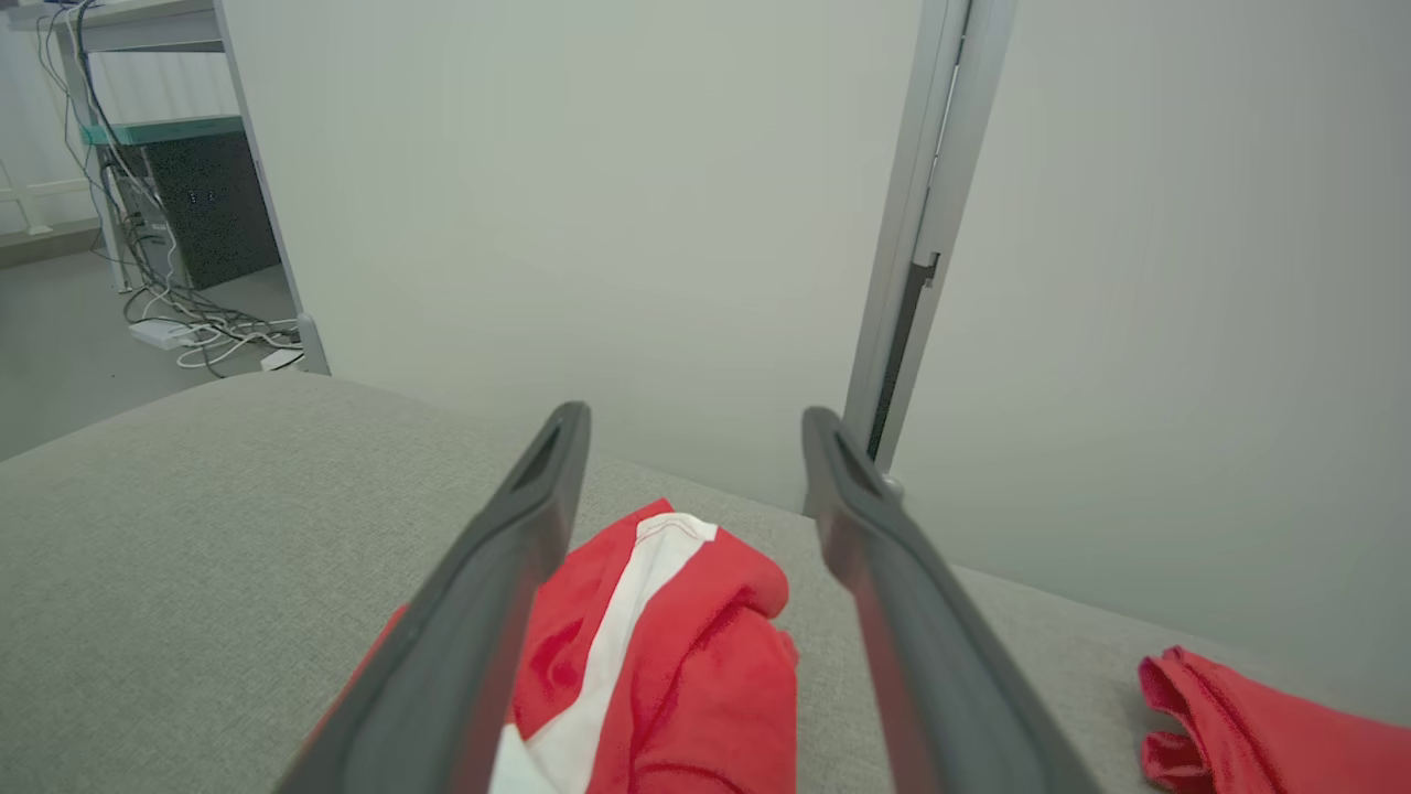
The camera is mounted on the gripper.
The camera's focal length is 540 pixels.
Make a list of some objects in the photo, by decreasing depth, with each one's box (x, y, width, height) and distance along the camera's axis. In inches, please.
black computer tower: [118, 132, 162, 157], 63.4 in
white power strip: [129, 319, 67, 32], 53.4 in
red and white cloth: [491, 500, 307, 294], 6.5 in

